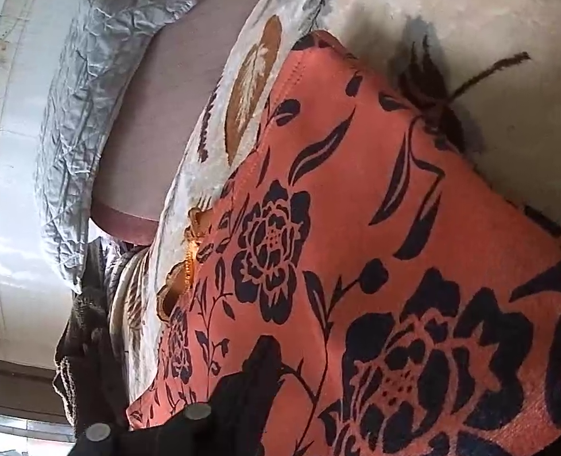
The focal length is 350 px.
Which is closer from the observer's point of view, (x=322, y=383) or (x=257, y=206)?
(x=322, y=383)

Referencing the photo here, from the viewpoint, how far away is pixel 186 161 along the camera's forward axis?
524 millimetres

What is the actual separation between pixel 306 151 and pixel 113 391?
73.5 centimetres

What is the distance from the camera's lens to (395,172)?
11.2 cm

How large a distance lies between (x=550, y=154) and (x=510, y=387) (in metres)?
0.07

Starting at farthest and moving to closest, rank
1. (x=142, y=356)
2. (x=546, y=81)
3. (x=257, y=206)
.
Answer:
(x=142, y=356) > (x=257, y=206) > (x=546, y=81)

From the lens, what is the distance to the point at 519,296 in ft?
0.20

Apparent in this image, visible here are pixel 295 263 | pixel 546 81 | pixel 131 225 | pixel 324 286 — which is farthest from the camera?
pixel 131 225

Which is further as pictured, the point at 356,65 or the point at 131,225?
the point at 131,225

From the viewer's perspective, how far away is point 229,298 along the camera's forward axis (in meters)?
0.21

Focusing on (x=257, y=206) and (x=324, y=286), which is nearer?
(x=324, y=286)

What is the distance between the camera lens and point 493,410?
0.06m

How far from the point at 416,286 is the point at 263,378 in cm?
9.7

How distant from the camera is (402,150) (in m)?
0.11

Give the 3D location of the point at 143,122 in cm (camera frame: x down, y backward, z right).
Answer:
(-18.7, -58.1, -25.2)

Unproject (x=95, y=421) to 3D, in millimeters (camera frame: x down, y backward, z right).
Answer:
(407, -619, -435)

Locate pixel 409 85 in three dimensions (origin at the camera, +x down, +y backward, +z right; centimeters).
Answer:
(-7.0, -15.3, 6.0)

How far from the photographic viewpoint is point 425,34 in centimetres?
14.6

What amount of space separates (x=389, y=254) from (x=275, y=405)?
85mm

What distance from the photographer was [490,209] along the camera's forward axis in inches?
3.09

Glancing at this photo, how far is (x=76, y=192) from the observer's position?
57.5 cm

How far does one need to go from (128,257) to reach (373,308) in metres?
0.75

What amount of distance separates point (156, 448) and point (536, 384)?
0.286 feet
